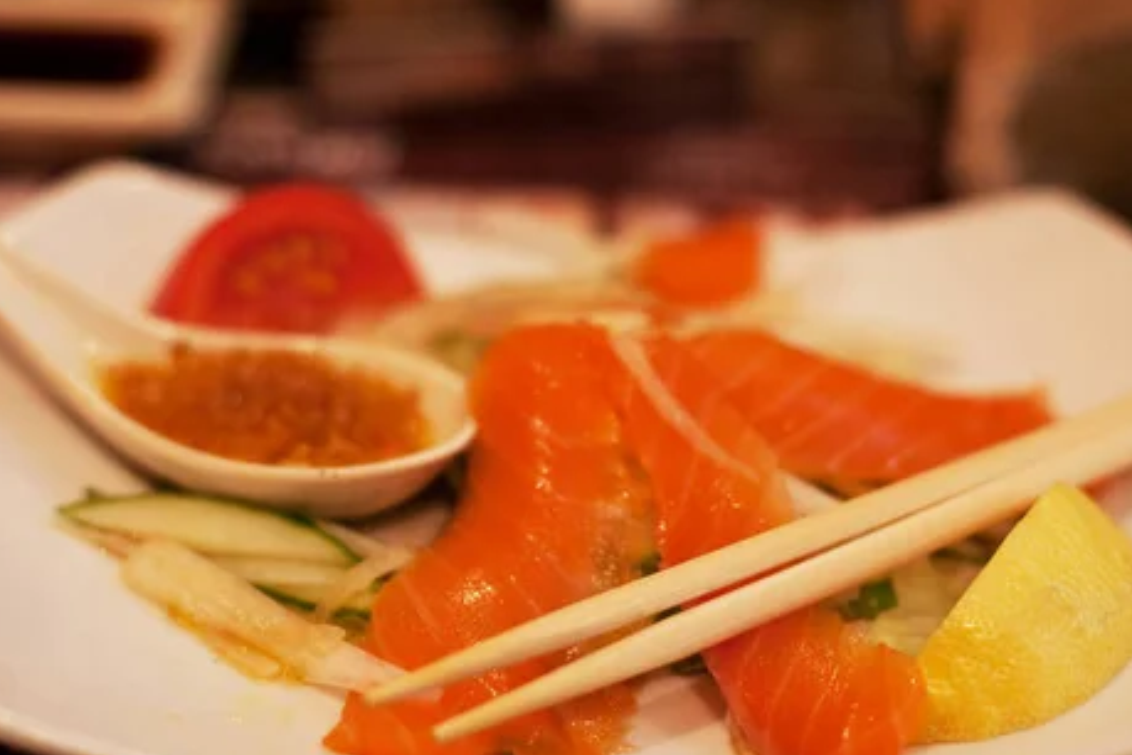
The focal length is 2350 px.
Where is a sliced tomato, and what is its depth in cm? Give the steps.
Pixel: (289, 265)
Edges: (161, 287), (403, 247)
Size in the image = √((403 − 161)² + (287 − 247)²) = 245 px
Real size ≈ 4.5 cm
Depth = focal length × real size ÷ size in the image = 2350 × 4.5 ÷ 245 = 43.2 cm
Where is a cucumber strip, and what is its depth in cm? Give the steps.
Pixel: (213, 526)
Edges: (62, 507), (353, 551)
Size in the image = √((353 − 62)² + (551 − 507)²) = 294 px
Real size ≈ 4.6 cm
Depth = focal length × real size ÷ size in the image = 2350 × 4.6 ÷ 294 = 36.8 cm
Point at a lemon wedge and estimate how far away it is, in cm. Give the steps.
Pixel: (1039, 622)
Edges: (935, 741), (1120, 529)
Size in the image = √((1120 − 935)² + (741 − 529)²) = 281 px
Real size ≈ 4.1 cm
Depth = focal length × real size ÷ size in the image = 2350 × 4.1 ÷ 281 = 34.3 cm
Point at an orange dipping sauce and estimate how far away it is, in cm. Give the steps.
Pixel: (270, 408)
Edges: (102, 386), (427, 428)
Size in the image = √((427 − 102)² + (428 − 386)²) = 328 px
Real size ≈ 5.3 cm
Depth = focal length × real size ÷ size in the image = 2350 × 5.3 ÷ 328 = 38.0 cm
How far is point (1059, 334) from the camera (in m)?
0.445
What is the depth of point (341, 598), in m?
0.361
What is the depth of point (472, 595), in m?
0.348
